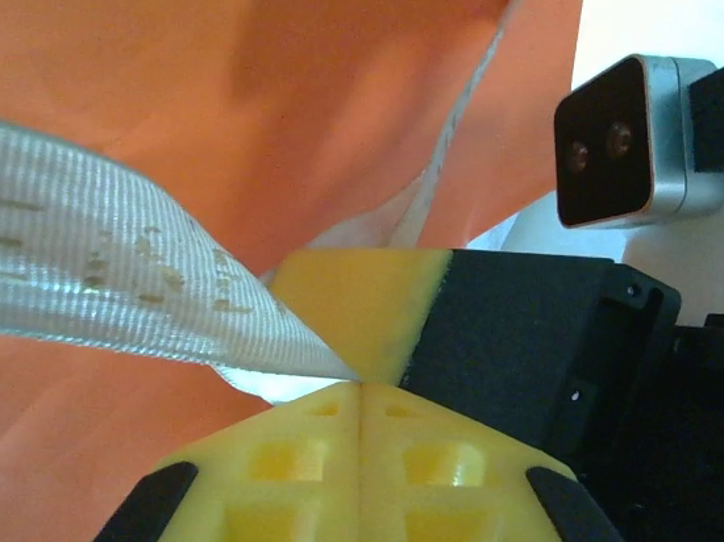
> Check the photo: how much farther is point (652, 195) than point (15, 292), in m?
0.054 m
> between point (600, 117) and point (328, 455) which is further from camera
Point (600, 117)
> How much is the distance from point (652, 195) to point (70, 313), in m?
0.131 m
> Is the camera more than 0.1 m away from point (70, 313)?
No
